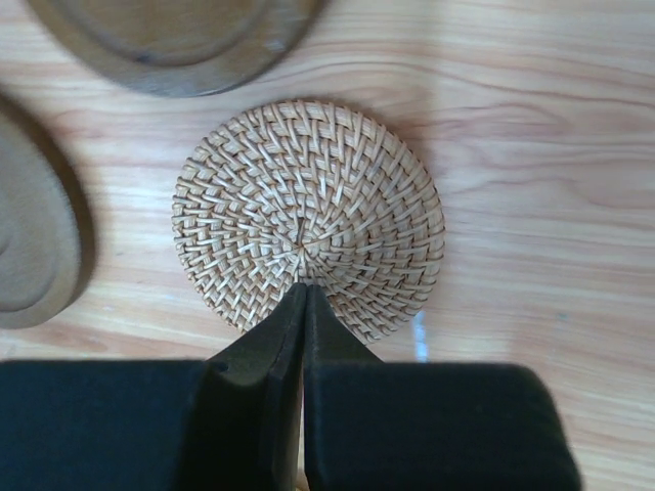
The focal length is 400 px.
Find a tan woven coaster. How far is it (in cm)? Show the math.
Position in the image: (301, 191)
Opposite edges: (173, 206), (443, 231)
Size in pixels = √((443 - 173)² + (231 - 206)²) = 271 px
Real size ≈ 9.6 cm
Depth = focal length · real size / size in pixels = 400 · 9.6 / 271 = 14.2 cm
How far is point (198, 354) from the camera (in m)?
0.181
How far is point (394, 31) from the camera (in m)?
0.117
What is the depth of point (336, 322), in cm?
10.5
